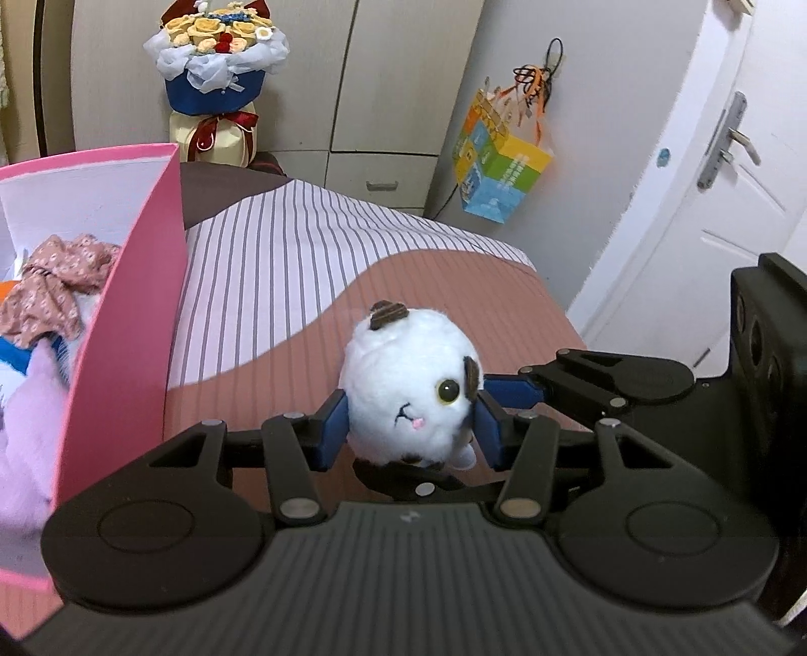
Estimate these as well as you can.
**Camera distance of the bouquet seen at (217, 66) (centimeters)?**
44.9 cm

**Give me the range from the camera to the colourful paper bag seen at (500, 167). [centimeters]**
66.5 cm

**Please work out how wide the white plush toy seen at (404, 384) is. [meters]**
0.056 m

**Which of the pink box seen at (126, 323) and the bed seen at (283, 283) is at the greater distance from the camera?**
the bed

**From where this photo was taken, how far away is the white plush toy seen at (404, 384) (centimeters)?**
13.8 cm

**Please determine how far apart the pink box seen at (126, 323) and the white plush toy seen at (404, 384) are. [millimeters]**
128 mm

